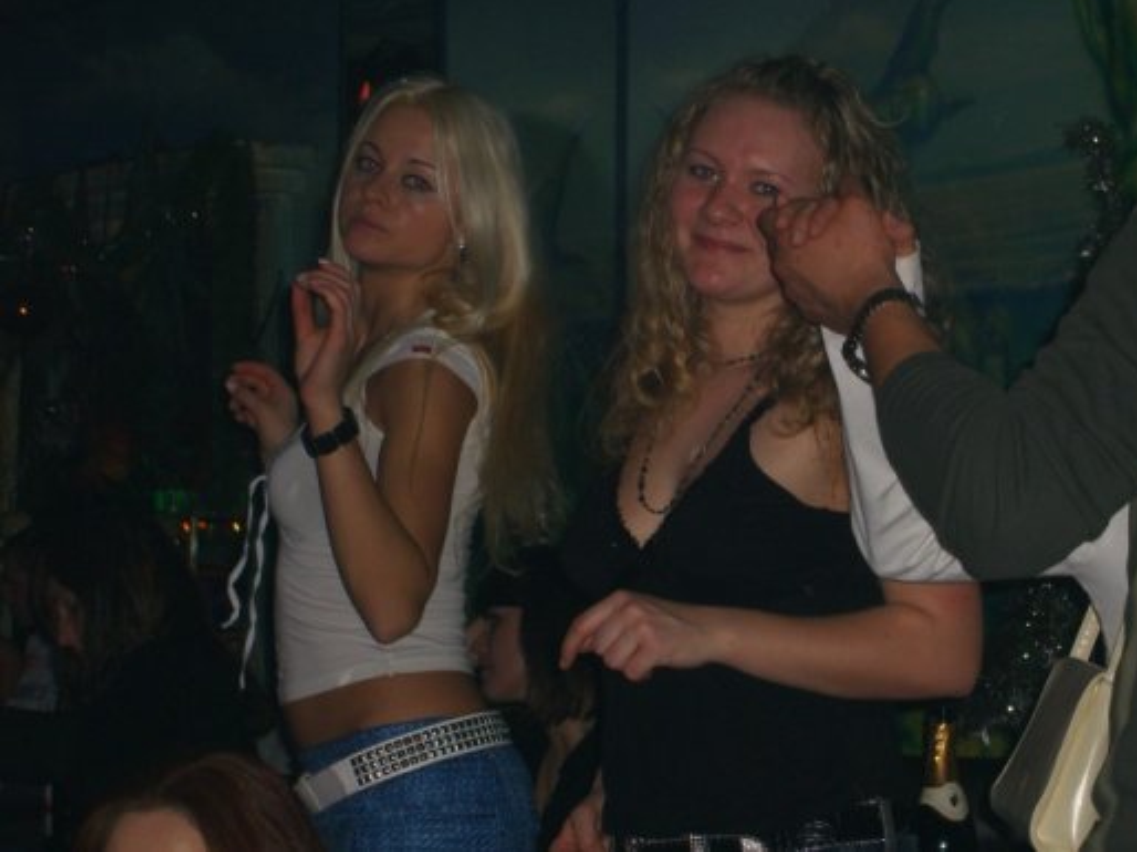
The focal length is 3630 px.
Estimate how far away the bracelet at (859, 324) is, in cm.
286.0
